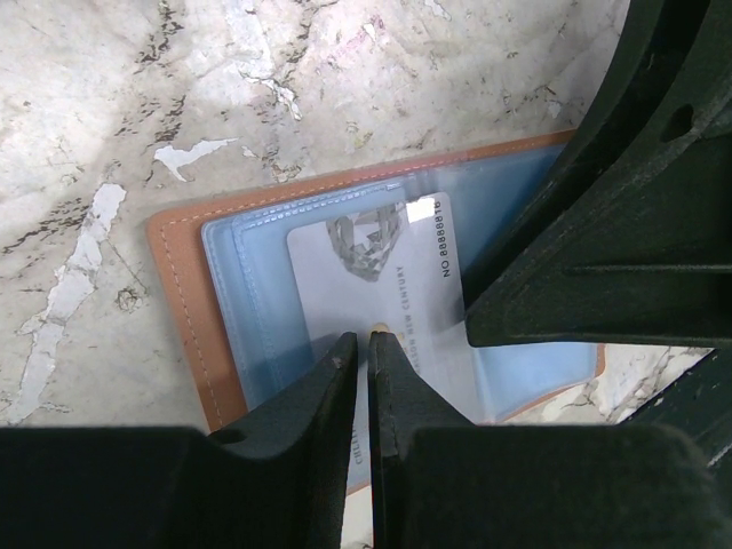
1. Can you tell how far point (47, 200) is from the camera?
4.7 inches
2. What's the camera depth reading for point (437, 349)?
6.6 inches
3. Is point (388, 216) nearer than 3 inches to the camera or not? Answer yes or no.
No
4. Give me the depth of point (360, 524).
6.9 inches
